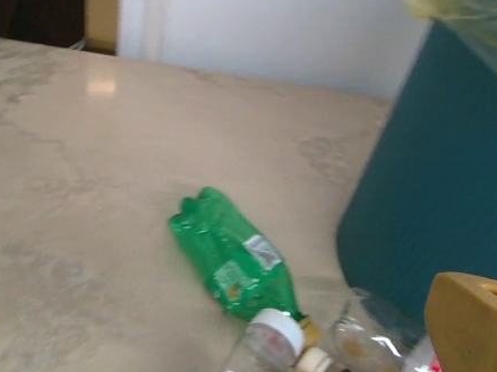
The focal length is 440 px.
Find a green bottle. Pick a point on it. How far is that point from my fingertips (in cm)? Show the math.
Where the fingertips would meet: pixel (203, 296), depth ~ 9.4 cm
Green bottle: pixel (242, 269), depth ~ 37.5 cm
Forward = object depth - fingertip depth = 37.5 - 9.4 = 28.1 cm
Right of the fingertips ~ 3.6 cm
Down from the fingertips ~ 7.9 cm
Distance = sqrt(forward**2 + right**2 + down**2) = sqrt(28.1**2 + 3.6**2 + 7.9**2) = 29.4 cm
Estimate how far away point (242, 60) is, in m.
0.67
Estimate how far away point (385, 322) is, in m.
0.35
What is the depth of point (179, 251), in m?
0.42
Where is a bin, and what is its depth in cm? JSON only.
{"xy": [461, 190], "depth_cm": 28.3}
